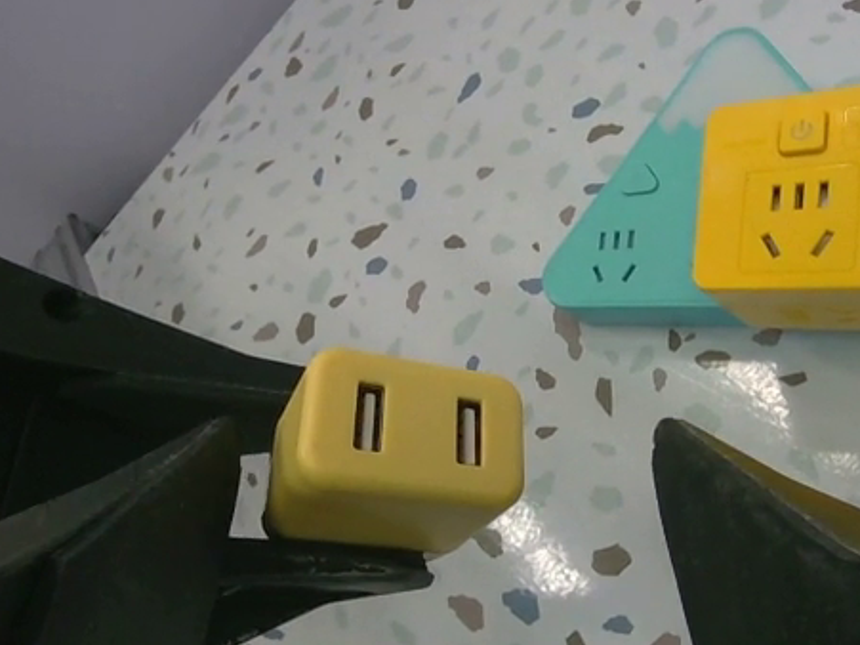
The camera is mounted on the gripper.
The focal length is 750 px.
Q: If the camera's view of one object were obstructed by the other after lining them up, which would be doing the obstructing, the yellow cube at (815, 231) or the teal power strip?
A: the yellow cube
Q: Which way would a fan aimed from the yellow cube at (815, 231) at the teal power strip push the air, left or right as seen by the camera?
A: left
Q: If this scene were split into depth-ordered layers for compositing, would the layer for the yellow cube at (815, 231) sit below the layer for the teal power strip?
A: no
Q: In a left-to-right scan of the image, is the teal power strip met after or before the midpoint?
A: after
